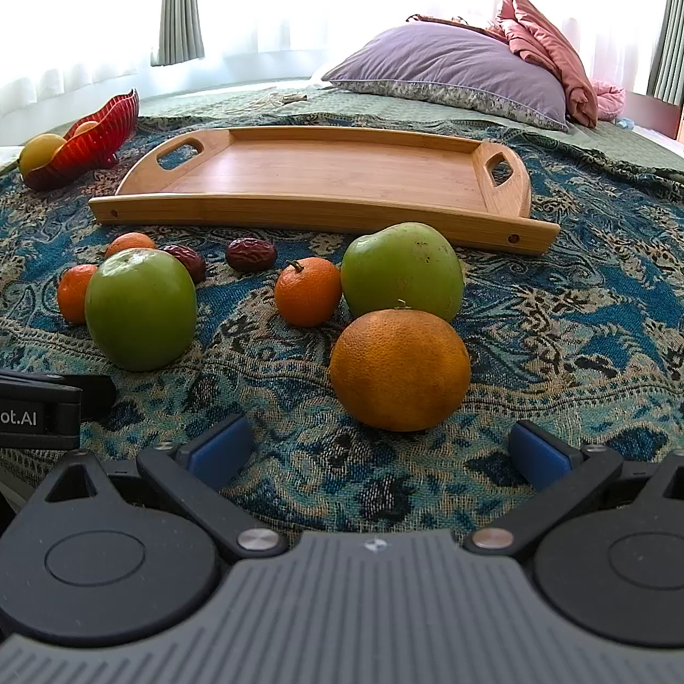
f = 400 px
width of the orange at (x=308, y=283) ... 31 mm
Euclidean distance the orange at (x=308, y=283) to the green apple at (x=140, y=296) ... 75 mm
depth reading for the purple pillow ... 836 mm
